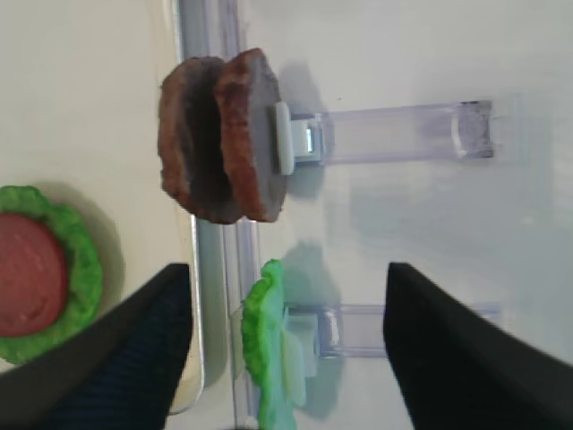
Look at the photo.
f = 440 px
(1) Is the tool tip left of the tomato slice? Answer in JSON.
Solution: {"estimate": false}
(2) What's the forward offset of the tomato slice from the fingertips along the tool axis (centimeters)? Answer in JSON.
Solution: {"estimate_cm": 14.6}
